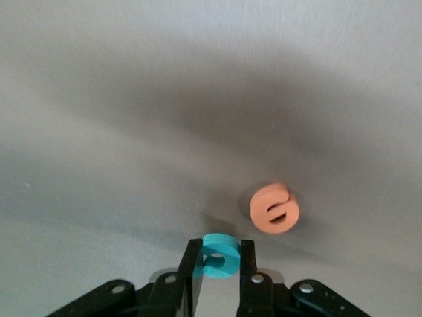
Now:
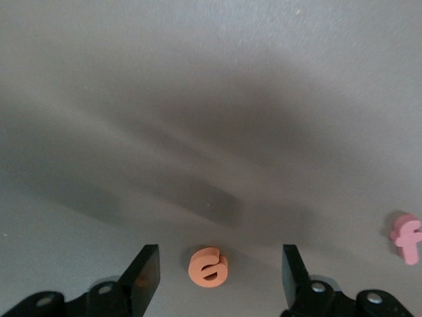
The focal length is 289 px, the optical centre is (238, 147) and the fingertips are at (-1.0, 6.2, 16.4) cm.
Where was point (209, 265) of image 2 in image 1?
[277, 204]
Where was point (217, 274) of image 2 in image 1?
[286, 216]
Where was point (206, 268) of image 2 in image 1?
[273, 209]
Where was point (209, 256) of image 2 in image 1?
[276, 193]
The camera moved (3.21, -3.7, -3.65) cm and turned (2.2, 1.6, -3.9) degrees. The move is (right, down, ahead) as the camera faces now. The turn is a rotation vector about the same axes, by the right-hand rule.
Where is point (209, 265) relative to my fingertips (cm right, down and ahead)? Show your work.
Same point in image 1: (277, 204)
Lens distortion: small
Without the rotation = (277, 204) rotated by (-2.2, -1.6, 3.9) degrees = (265, 218)
Parallax in x = 265 - 209 = 56 px
Pixels from centre = 265 - 238 = 27 px
Depth = (focal length * move right - pixels from centre * move ahead) / parallax = (289 * 3.21 - 27 * (-3.65)) / 56 = (927.69 - (-98.55)) / 56 = 1026.24 / 56 = 18.3 cm
Right of the camera = (x - centre x) * depth / focal length = (209 - 238) * 18.3 / 289 = -1.8 cm
Down from the camera = (y - centre y) * depth / focal length = (265 - 147) * 18.3 / 289 = 7.5 cm
From the fingertips = (right, down, depth) - fingertips = (-1.8, 7.5, 18.3) - (-1.0, 6.2, 16.4) = (-0.8, 1.3, 1.9) cm
Between the fingers? no
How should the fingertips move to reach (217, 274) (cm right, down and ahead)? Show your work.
Same point in image 1: (286, 216)
Lens distortion: small
Without the rotation = (286, 216) rotated by (-2.2, -1.6, 3.9) degrees = (273, 230)
Parallax in x = 273 - 217 = 56 px
Pixels from centre = 273 - 238 = 35 px
Depth = (focal length * move right - pixels from centre * move ahead) / parallax = (289 * 3.21 - 35 * (-3.65)) / 56 = (927.69 - (-127.75)) / 56 = 1055.44 / 56 = 18.8 cm
Right of the camera = (x - centre x) * depth / focal length = (217 - 238) * 18.8 / 289 = -1.4 cm
Down from the camera = (y - centre y) * depth / focal length = (274 - 147) * 18.8 / 289 = 8.3 cm
From the fingertips = (right, down, depth) - fingertips = (-1.4, 8.3, 18.8) - (-1.0, 6.2, 16.4) = (-0.4, 2.1, 2.4) cm
Between the fingers? no
